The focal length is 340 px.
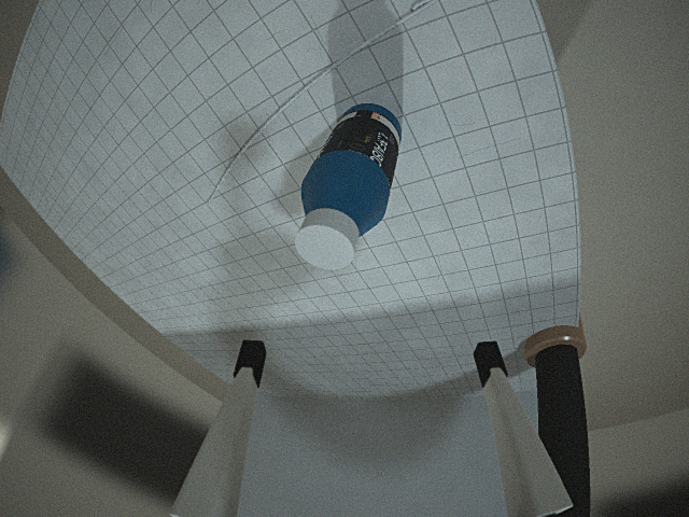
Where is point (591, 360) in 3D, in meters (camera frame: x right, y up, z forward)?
(1.836, -0.756, 1.959)

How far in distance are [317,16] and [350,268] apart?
0.257 m

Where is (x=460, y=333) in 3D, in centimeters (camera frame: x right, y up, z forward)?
(15.2, -9.8, 41.9)

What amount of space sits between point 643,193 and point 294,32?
1.575 m

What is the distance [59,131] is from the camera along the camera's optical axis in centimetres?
31.4

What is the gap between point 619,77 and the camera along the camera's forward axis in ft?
2.550

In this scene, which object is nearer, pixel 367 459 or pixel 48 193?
pixel 48 193

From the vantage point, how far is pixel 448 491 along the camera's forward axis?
1.468 ft

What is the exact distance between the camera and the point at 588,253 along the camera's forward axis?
1348 mm

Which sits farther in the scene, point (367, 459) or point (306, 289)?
point (367, 459)

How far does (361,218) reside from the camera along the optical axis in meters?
0.171

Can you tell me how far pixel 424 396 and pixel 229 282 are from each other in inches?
16.26

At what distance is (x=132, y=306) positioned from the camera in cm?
63.1

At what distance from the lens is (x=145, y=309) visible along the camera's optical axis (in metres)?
0.620

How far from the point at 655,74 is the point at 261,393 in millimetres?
1667

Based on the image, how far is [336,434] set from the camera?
0.634 meters

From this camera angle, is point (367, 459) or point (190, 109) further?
point (367, 459)

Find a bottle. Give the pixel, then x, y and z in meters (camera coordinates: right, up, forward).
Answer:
(348,185), at (0.002, 0.037, 0.169)
